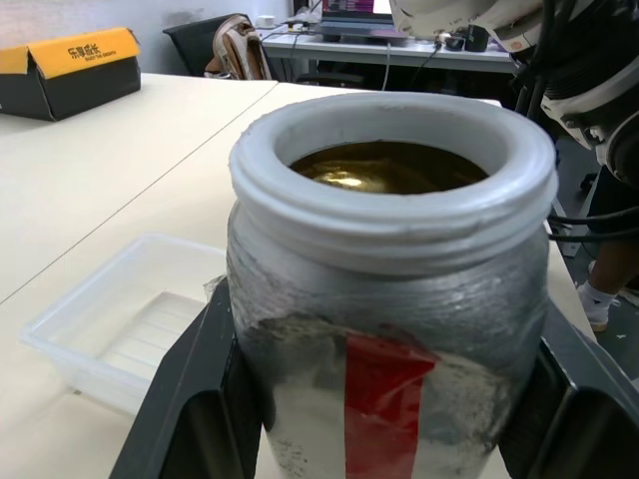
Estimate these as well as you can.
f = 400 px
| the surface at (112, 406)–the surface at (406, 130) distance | 9.2 in. |
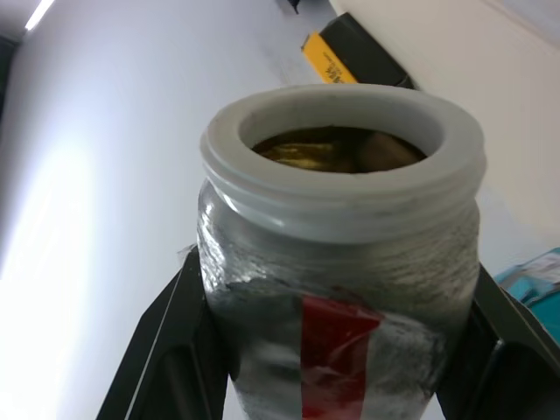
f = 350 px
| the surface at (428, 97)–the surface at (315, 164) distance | 0.9 in. |
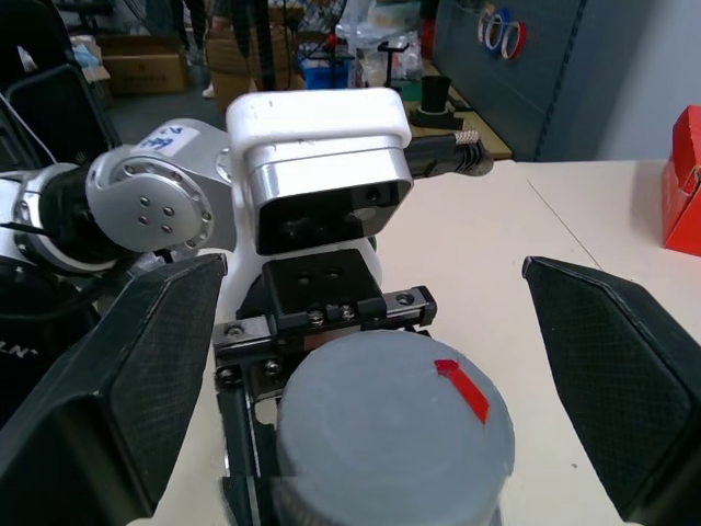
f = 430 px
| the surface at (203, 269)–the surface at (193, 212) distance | 5.2 in. |
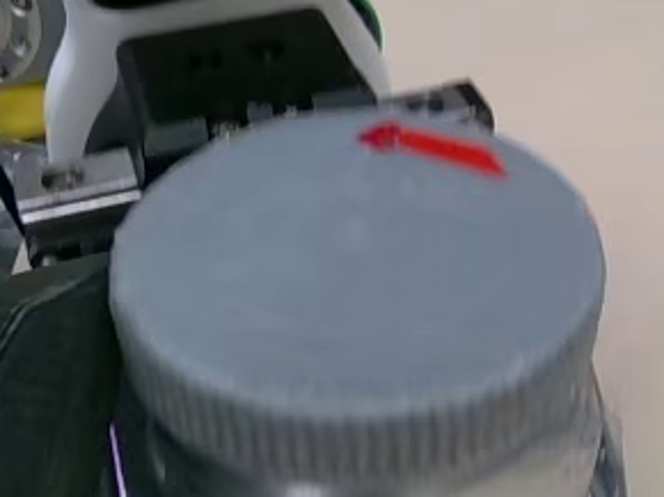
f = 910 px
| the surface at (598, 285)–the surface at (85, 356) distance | 1.8 in. |
